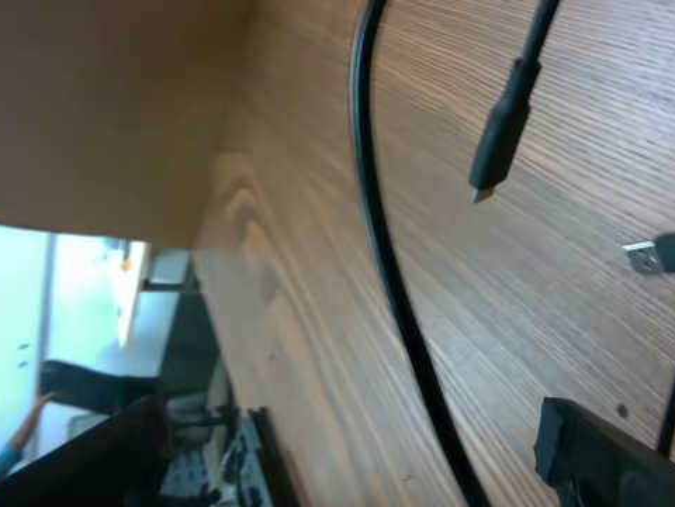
In terms of distance to the camera, which is greater: the surface at 259,99 or the surface at 113,278?
A) the surface at 113,278
B) the surface at 259,99
A) the surface at 113,278
The surface at 387,165 — depth?
A) 62.1 cm
B) 113.2 cm
C) 206.2 cm
D) 34.1 cm
D) 34.1 cm
Which would the camera see as farther away: the surface at 622,127 or the surface at 440,282?
A) the surface at 622,127
B) the surface at 440,282
B) the surface at 440,282
Does the gap between the lens and the surface at 644,464 exceed 4 cm?
A) No
B) Yes
B) Yes
What is the distance between the surface at 259,99 and the surface at 387,165, measured point to point?
A) 31.3 cm
B) 19.0 cm
A) 31.3 cm
